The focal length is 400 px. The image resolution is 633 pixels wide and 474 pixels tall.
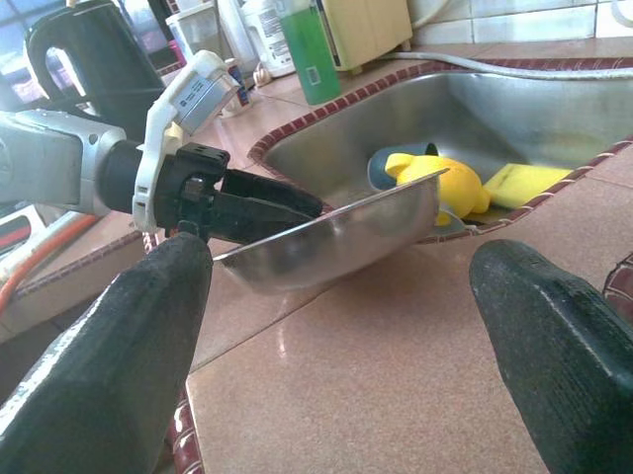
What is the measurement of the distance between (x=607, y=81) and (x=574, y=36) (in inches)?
5.41

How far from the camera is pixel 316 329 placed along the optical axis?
0.226m

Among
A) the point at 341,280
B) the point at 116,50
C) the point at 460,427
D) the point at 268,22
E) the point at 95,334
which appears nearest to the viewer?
the point at 95,334

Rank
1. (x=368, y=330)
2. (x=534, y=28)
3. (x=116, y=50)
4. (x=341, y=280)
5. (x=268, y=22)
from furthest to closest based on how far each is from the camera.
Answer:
1. (x=268, y=22)
2. (x=116, y=50)
3. (x=534, y=28)
4. (x=341, y=280)
5. (x=368, y=330)

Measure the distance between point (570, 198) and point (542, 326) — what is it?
212 mm

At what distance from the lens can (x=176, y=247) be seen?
8.7cm

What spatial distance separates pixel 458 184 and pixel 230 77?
32.9 cm

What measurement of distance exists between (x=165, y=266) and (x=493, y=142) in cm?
57.4

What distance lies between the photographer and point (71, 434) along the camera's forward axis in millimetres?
51

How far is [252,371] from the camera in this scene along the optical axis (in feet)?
0.710

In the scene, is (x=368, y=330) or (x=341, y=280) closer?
(x=368, y=330)

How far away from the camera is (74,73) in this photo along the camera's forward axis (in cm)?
71.4

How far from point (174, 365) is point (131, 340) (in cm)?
1.7

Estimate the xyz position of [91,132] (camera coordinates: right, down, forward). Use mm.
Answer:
(-132, -58, 238)

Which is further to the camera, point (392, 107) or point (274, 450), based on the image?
point (392, 107)

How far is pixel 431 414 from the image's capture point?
16.2cm

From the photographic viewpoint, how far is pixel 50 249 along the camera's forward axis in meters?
0.748

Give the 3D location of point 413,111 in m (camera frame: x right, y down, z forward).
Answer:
(0.162, -0.189, 0.628)

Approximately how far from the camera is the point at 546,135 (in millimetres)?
477

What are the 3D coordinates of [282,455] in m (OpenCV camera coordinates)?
(-0.013, 0.098, 0.171)

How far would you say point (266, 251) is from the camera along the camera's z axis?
189 mm

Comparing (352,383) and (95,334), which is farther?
(352,383)

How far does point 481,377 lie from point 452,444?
32 millimetres
